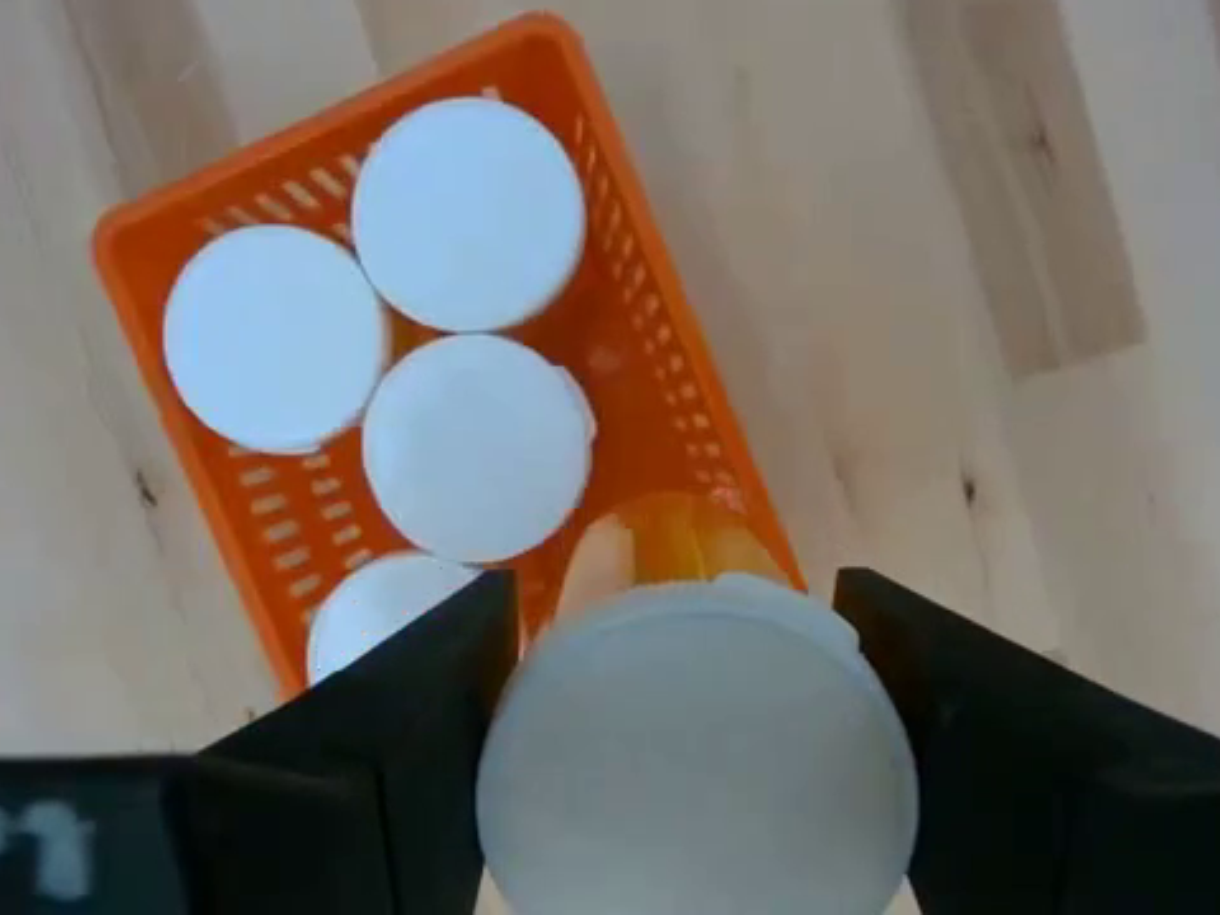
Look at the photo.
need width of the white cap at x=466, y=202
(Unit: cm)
It measures about 4.5 centimeters.
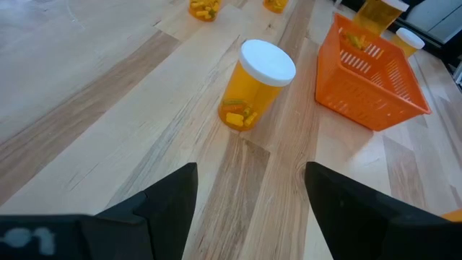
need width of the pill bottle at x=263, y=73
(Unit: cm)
It measures about 3.9 centimeters.
